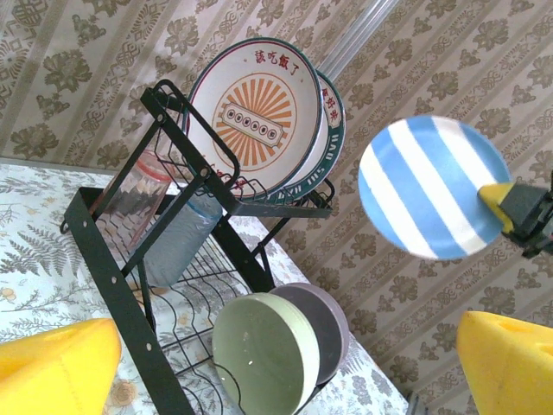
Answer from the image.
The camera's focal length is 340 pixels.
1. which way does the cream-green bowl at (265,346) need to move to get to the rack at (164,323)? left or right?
left
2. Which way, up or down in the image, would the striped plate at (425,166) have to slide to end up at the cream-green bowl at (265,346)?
down
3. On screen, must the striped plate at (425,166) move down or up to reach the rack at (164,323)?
down
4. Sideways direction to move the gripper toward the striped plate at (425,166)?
right
